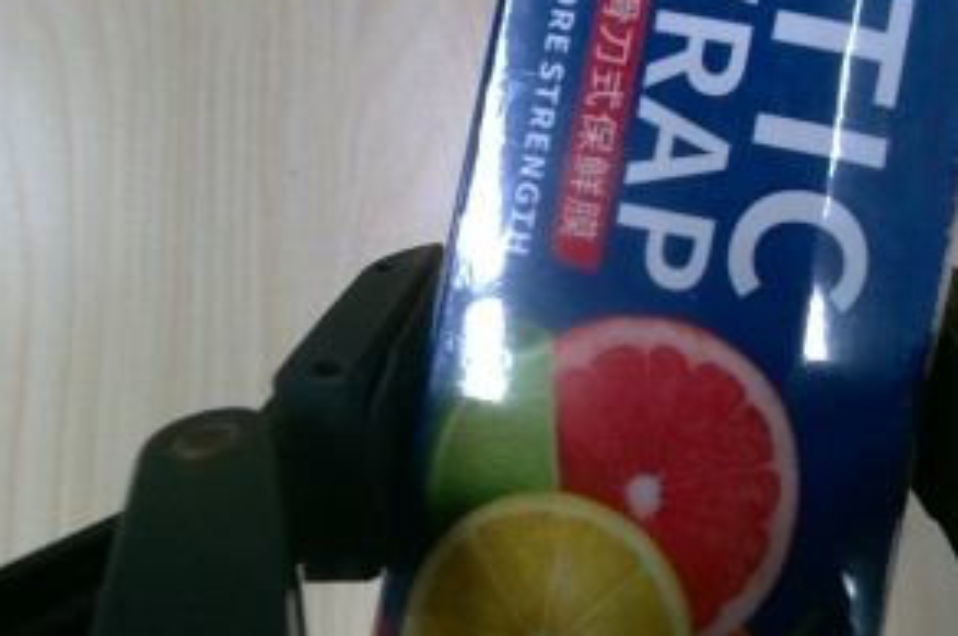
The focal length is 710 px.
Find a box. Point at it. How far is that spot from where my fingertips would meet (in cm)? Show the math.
Where the fingertips would meet: at (645, 296), depth ≈ 11.4 cm
Box: at (687, 316), depth ≈ 7.3 cm
Forward = object depth - fingertip depth = 7.3 - 11.4 = -4.1 cm
Right of the fingertips ≈ 0.1 cm
Down from the fingertips ≈ -0.1 cm
Total distance = √(forward² + right² + down²) = √((-4.1)² + 0.1² + (-0.1)²) = 4.1 cm
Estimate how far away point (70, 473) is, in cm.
21.5
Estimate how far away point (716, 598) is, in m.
0.064
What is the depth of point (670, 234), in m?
0.073
